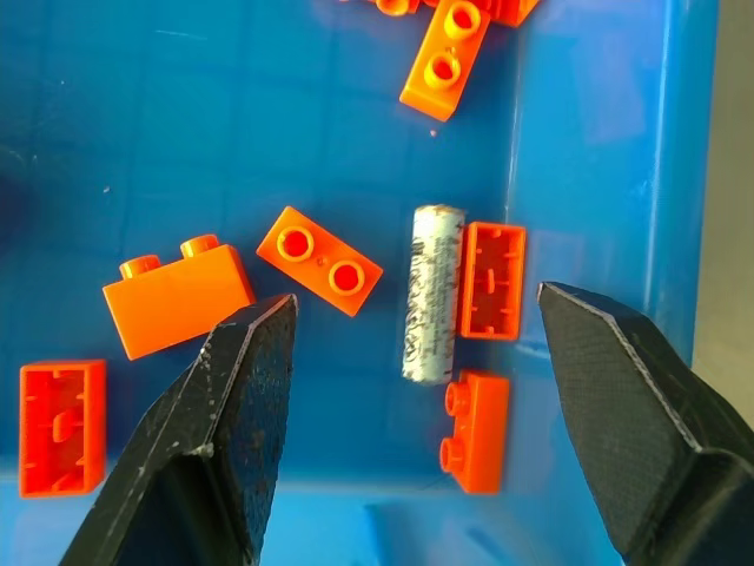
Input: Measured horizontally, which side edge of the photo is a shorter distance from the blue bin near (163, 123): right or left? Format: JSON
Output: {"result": "left"}
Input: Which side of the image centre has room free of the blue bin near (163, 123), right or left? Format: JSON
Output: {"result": "right"}
